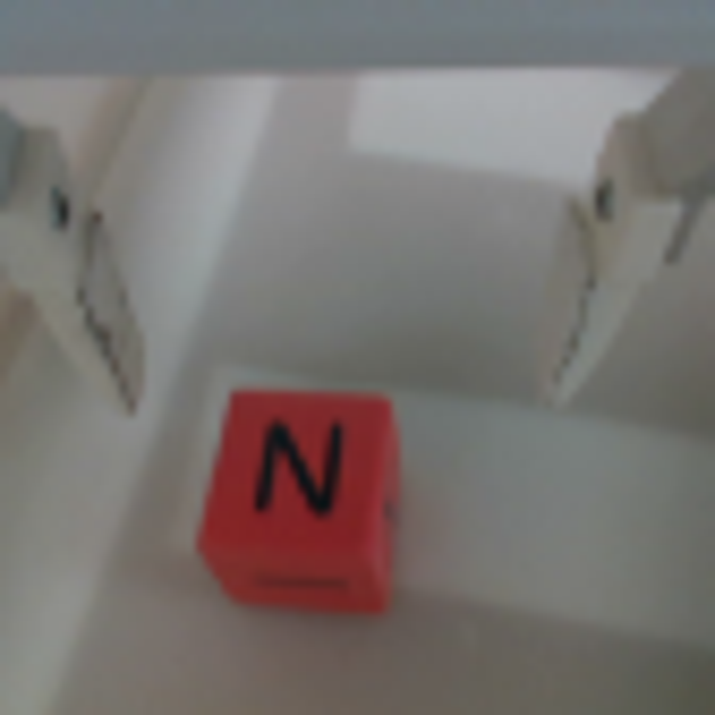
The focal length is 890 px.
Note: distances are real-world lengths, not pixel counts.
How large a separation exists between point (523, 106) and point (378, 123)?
4.5cm

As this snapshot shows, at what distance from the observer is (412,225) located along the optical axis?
0.832 ft

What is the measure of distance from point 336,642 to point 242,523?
40mm

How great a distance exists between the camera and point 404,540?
20.4cm

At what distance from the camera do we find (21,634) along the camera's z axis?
0.197 metres

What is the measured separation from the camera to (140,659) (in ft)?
0.634

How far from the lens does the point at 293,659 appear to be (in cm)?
19.2

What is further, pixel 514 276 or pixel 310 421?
pixel 514 276

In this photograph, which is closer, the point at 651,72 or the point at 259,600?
the point at 259,600

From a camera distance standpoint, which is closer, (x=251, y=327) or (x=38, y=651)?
(x=38, y=651)

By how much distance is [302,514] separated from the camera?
6.76 inches

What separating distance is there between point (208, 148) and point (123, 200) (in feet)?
0.100

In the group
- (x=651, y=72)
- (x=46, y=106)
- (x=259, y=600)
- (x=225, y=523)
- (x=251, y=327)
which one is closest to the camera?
(x=225, y=523)

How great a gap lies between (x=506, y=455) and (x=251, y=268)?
8.7cm

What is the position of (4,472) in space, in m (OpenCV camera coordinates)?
(-0.087, 0.027, 0.216)

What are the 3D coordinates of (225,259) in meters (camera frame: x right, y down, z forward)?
(-0.039, -0.028, 0.249)

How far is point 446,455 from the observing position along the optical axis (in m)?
0.215

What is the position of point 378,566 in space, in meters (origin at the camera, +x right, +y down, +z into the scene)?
(0.002, 0.041, 0.175)

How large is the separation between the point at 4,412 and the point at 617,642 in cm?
15.4

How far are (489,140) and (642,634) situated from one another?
14.9cm

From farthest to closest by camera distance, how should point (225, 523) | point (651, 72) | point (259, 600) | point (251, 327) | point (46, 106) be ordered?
point (651, 72) > point (46, 106) > point (251, 327) > point (259, 600) > point (225, 523)

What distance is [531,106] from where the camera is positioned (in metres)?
0.277

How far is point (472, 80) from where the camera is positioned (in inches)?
11.16
